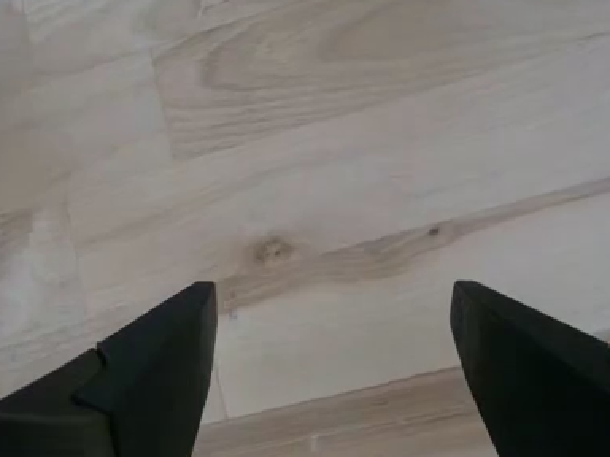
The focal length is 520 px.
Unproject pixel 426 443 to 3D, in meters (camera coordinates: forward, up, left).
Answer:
(0.172, -0.071, -0.040)

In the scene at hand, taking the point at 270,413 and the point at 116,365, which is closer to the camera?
the point at 116,365

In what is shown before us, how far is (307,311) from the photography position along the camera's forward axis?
182 millimetres

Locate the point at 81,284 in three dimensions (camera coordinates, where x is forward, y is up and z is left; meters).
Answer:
(0.194, -0.021, 0.085)

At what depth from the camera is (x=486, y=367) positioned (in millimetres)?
92

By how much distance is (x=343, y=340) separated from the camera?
17.9 cm

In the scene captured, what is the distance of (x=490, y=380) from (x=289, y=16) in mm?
152

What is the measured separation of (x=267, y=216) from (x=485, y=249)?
0.250 ft

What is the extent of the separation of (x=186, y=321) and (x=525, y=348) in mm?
53

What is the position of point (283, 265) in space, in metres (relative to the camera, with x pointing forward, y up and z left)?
(0.184, -0.013, 0.008)

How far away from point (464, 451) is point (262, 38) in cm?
16.2

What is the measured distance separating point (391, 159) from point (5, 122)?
15.5cm

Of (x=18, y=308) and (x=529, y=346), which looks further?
(x=18, y=308)

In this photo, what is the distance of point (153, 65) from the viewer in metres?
0.198

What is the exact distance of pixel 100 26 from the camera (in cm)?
20.2

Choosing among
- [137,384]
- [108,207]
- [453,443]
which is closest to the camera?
[137,384]

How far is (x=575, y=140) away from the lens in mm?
175

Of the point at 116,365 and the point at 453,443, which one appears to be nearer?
the point at 116,365

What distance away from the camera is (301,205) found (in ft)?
0.608

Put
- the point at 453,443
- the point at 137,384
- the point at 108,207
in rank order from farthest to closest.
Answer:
the point at 108,207 → the point at 453,443 → the point at 137,384

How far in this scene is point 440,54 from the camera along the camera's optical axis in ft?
0.602

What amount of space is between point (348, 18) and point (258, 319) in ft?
0.378

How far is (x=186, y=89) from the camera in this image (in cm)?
19.5
